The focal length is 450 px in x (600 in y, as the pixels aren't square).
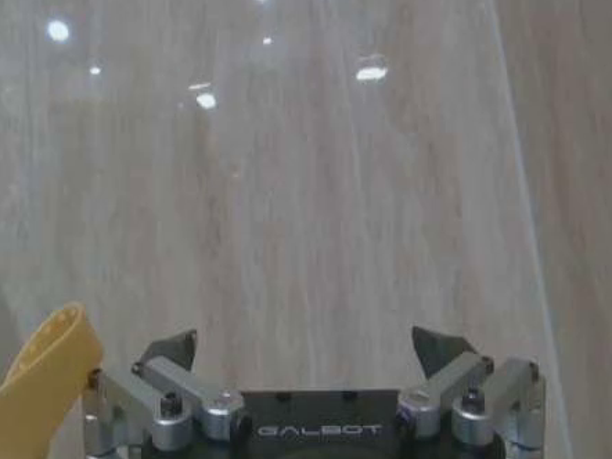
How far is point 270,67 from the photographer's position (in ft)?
1.542

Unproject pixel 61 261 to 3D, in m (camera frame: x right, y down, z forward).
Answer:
(-0.246, 0.024, 0.440)

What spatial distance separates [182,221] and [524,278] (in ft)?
1.107

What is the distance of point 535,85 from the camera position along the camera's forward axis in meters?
0.432

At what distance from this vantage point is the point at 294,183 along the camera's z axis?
452mm

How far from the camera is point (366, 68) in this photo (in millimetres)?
471

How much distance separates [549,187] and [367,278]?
17.8 cm

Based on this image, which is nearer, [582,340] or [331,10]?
[582,340]

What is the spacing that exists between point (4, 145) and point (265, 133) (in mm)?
276

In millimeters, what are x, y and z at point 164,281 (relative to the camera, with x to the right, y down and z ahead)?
(-140, 38, 437)

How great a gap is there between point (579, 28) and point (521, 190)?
124 millimetres

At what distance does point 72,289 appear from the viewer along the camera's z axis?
0.436 m

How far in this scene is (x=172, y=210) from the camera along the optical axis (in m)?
0.447

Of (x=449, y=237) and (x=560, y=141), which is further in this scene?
(x=449, y=237)

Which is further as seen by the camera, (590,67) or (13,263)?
(13,263)

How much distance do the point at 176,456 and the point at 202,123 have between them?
14.58 inches

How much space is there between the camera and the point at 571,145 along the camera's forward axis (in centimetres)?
38.7

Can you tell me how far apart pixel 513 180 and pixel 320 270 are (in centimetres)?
20.5

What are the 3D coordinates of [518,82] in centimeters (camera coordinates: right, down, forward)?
(21.5, -11.2, 45.5)

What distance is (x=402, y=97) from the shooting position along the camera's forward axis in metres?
0.466

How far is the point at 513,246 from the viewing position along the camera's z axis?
445mm
